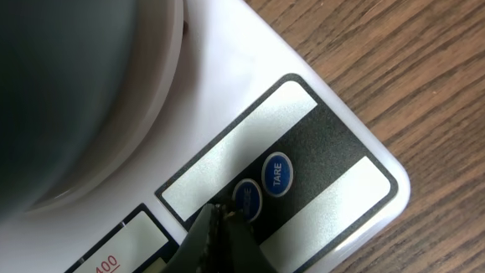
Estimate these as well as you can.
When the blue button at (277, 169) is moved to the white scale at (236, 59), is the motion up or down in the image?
up
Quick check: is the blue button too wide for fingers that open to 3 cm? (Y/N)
N
